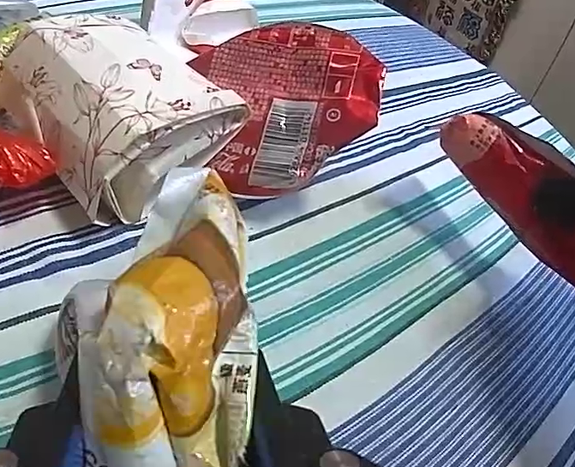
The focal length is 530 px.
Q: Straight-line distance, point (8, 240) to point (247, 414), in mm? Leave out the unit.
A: 119
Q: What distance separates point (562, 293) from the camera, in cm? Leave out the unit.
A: 24.3
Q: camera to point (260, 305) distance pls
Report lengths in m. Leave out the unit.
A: 0.183
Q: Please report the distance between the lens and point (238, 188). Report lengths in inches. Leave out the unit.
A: 7.7
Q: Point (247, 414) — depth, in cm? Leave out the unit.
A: 9.4
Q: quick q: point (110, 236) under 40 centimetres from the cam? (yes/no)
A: Yes
